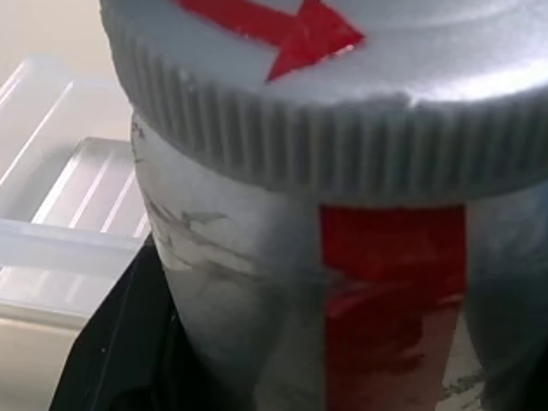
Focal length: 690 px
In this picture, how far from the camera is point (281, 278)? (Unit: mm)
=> 66 mm.
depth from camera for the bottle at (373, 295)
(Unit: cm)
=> 6.5 cm.
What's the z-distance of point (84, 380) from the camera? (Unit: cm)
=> 8.1 cm.
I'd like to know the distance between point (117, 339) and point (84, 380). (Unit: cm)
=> 0.7 cm.
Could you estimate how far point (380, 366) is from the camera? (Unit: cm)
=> 7.1 cm.
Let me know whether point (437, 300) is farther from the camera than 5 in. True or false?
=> False.
